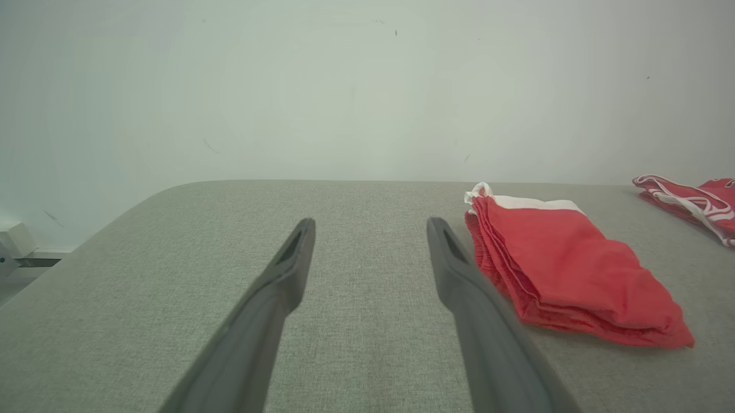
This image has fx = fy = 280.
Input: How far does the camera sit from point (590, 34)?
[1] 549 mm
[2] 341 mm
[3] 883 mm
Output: [1] 549 mm
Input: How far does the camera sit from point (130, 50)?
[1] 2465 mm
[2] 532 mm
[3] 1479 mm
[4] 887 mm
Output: [2] 532 mm
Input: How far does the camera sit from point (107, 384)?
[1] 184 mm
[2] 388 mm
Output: [1] 184 mm
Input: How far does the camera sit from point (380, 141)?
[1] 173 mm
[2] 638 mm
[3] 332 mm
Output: [2] 638 mm
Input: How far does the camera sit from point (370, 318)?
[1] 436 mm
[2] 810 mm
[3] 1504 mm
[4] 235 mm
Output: [4] 235 mm
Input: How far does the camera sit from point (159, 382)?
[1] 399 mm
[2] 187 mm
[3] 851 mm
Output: [2] 187 mm
